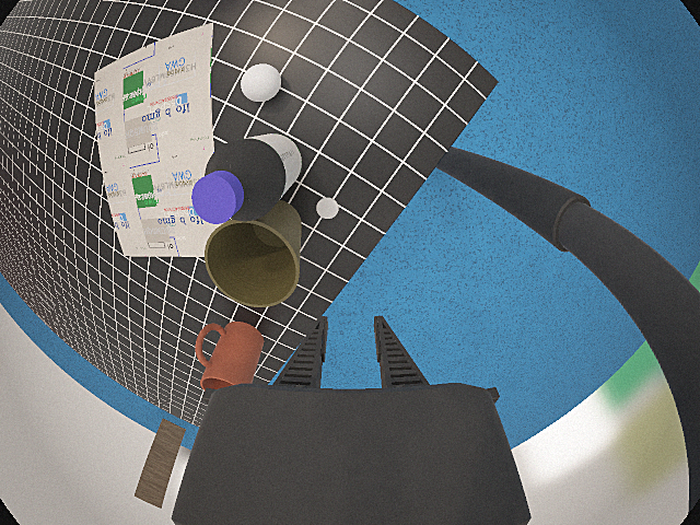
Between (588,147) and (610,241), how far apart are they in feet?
4.08

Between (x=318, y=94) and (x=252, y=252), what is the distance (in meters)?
0.19

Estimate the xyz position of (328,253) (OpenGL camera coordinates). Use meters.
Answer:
(-0.026, 0.011, -0.321)

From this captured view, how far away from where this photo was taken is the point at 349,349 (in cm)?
143.4

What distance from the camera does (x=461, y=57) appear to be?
203 mm

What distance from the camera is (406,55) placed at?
0.677 ft

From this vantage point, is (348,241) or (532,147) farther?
(532,147)

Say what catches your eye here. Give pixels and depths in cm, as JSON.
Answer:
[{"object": "mug", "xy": [230, 354], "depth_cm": 32.1}, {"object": "bottle", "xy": [247, 177], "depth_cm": 15.0}, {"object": "cup", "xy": [257, 257], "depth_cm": 28.5}, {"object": "ball", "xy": [260, 82], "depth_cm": 18.9}, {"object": "coin", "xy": [327, 208], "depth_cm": 29.0}]

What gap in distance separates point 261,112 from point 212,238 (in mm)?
145

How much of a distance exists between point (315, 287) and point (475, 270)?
41.80 inches

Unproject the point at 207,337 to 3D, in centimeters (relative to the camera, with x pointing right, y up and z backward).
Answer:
(-25.0, -13.1, -40.0)

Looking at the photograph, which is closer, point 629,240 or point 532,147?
point 629,240

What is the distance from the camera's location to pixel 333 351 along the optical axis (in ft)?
4.73

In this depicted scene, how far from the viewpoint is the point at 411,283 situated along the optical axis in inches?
47.71

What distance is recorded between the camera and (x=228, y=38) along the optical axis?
18.8 cm

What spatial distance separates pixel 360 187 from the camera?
28.1 centimetres

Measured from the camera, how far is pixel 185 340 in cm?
40.8
